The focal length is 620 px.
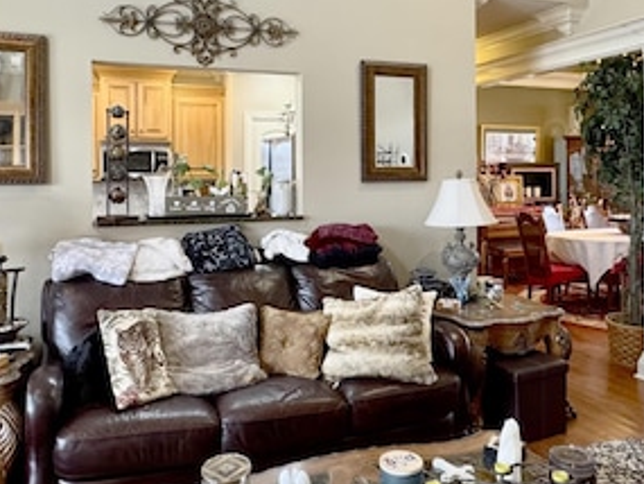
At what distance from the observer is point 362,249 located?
3698mm

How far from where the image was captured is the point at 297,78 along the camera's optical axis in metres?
3.88

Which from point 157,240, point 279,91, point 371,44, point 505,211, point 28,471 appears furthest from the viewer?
point 505,211

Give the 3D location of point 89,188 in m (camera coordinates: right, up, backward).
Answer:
(-1.31, 0.32, -3.46)

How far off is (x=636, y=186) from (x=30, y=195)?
4102 mm

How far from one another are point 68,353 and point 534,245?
4394 mm

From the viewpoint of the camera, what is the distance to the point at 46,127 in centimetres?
335

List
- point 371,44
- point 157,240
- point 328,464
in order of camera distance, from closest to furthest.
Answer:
point 328,464 < point 157,240 < point 371,44

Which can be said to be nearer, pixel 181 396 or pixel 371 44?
pixel 181 396

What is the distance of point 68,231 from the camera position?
3473mm

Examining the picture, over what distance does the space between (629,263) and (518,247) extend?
260 centimetres

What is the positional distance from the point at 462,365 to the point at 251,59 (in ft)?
7.02

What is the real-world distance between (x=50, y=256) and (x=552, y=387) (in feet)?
9.20

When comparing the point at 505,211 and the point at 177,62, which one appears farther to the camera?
the point at 505,211

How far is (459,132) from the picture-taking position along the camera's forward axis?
434cm

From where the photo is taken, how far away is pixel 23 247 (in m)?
3.40

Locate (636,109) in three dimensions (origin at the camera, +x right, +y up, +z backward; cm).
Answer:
(230, 99, -445)

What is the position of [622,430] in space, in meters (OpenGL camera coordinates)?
(1.68, -1.02, -3.63)

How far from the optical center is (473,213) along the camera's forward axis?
11.9ft

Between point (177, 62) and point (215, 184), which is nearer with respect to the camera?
point (177, 62)

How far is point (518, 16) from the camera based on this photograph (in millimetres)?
5045

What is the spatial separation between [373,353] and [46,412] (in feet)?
4.72

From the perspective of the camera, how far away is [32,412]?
2547 millimetres
